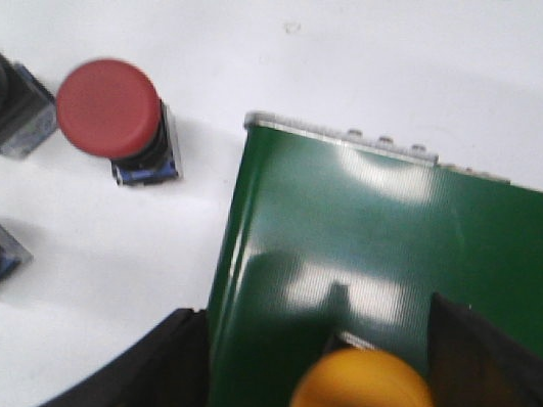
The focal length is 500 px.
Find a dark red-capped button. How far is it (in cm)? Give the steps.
Location: (106, 101)
Edges: (108, 59), (108, 157)
Apparent size = 157 − 59 = 98 px
Actual size ≈ 3.9 cm
Depth = focal length × actual size ÷ apparent size = 500 × 3.9 ÷ 98 = 19.9 cm
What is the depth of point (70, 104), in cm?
19.6
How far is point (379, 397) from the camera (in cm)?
12.1
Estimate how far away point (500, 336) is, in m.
0.10
